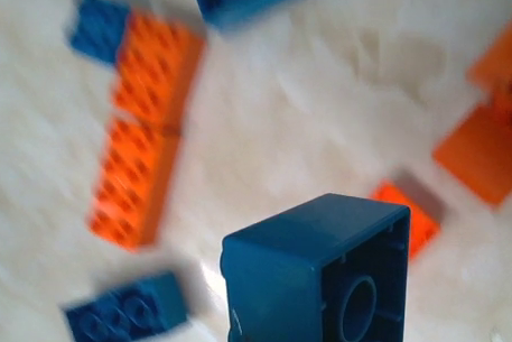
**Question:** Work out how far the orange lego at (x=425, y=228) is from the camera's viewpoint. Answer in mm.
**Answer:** 185 millimeters

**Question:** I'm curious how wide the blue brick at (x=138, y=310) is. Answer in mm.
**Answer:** 29 millimeters

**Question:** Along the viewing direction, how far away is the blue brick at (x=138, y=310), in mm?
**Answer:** 228 millimeters

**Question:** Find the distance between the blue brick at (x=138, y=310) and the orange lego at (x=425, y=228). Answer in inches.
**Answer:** 5.9 inches

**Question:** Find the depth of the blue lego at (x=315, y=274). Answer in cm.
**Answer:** 6.7 centimeters

